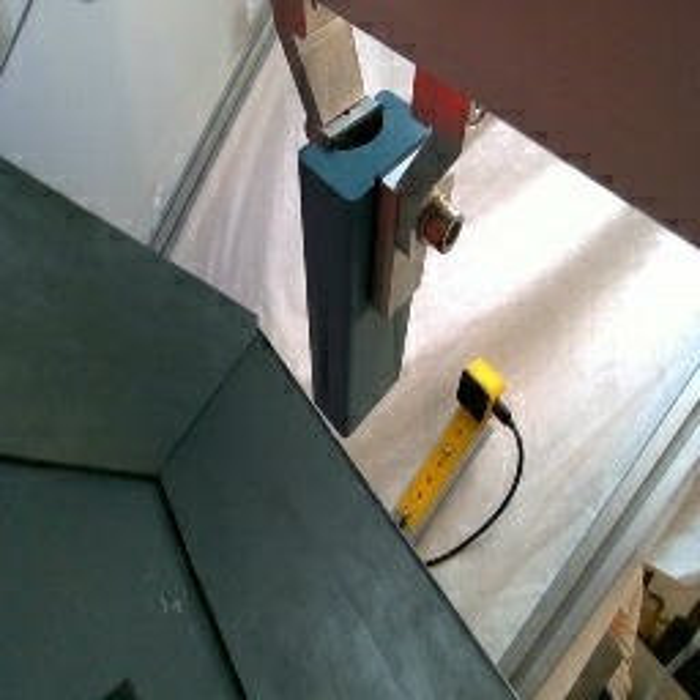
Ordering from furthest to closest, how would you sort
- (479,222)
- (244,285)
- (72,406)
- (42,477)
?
1. (244,285)
2. (479,222)
3. (72,406)
4. (42,477)

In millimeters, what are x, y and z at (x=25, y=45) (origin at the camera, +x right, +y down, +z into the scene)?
(-588, -430, 791)

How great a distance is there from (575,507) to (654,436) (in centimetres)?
9.8

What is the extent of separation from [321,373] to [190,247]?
845 mm

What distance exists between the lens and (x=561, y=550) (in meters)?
0.478

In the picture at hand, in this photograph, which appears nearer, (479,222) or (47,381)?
(47,381)

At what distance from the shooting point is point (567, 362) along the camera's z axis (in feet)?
1.694

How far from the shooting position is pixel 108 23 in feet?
2.782

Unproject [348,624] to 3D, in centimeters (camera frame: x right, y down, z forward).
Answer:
(0.7, 20.3, 42.4)

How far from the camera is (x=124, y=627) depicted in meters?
0.361

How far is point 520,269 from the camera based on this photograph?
568 mm

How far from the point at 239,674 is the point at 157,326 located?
12.17 inches

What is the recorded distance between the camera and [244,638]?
0.411 meters

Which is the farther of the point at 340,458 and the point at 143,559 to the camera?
the point at 340,458

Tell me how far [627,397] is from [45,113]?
1052 millimetres

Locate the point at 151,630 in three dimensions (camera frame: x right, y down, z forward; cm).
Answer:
(-16.9, 18.5, 37.6)

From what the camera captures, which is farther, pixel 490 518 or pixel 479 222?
pixel 479 222

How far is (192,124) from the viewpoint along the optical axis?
100.3 centimetres

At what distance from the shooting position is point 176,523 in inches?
19.02

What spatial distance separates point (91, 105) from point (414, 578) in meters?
0.923

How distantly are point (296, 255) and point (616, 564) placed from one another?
574mm

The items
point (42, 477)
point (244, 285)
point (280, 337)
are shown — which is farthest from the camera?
point (244, 285)

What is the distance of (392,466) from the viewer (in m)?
0.597
